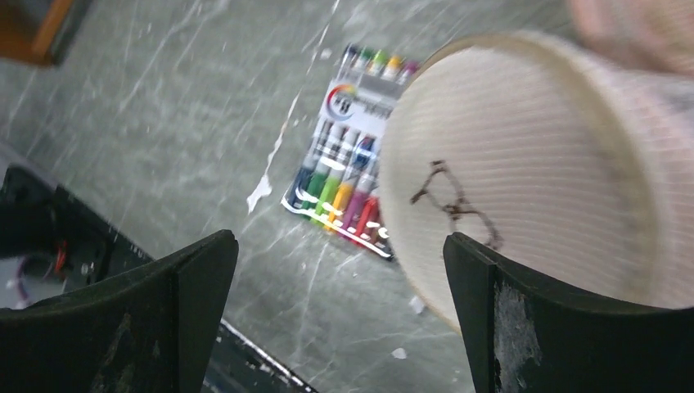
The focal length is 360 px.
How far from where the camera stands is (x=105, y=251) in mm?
380

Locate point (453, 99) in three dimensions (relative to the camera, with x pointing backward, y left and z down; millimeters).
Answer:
(-169, -48, -45)

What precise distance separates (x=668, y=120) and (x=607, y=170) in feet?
0.071

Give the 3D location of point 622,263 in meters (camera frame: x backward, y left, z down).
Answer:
(-0.119, -0.091, 0.023)

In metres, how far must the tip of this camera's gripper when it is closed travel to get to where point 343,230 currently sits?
0.128

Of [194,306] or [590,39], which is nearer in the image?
[194,306]

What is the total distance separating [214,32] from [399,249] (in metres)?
0.263

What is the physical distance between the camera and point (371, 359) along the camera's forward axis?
0.925 ft

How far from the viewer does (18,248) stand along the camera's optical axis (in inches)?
14.52

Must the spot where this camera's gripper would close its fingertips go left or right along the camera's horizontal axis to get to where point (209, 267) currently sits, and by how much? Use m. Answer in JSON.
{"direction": "left", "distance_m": 0.043}

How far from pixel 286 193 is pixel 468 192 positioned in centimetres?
16.8

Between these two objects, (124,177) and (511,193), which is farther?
(124,177)

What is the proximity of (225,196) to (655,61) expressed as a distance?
0.320 metres

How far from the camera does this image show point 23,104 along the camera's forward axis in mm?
439

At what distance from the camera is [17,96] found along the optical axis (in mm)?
443

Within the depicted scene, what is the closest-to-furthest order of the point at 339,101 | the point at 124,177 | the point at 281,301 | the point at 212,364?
the point at 339,101 → the point at 281,301 → the point at 212,364 → the point at 124,177

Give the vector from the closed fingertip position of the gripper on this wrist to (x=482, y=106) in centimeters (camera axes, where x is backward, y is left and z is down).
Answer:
(-0.6, -6.2, -5.8)

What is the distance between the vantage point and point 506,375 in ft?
0.291

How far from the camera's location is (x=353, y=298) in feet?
0.937

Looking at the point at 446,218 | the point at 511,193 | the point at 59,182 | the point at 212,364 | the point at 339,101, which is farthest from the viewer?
the point at 59,182

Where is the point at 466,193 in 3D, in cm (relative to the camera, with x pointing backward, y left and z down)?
(-17.6, -5.6, -0.1)

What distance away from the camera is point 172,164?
0.352 meters

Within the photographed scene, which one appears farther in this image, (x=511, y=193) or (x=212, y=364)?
(x=212, y=364)

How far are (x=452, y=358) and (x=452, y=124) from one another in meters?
0.178

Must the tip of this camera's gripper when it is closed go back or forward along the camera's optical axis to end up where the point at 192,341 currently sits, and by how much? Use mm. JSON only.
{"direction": "back", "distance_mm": 41}

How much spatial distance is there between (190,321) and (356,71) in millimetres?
215

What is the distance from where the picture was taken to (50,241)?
0.394 m
